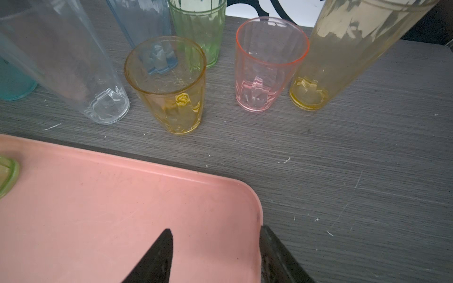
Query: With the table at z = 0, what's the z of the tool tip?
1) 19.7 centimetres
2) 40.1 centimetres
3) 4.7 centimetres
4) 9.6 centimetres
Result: 4
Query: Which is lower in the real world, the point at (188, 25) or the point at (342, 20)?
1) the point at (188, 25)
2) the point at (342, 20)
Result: 1
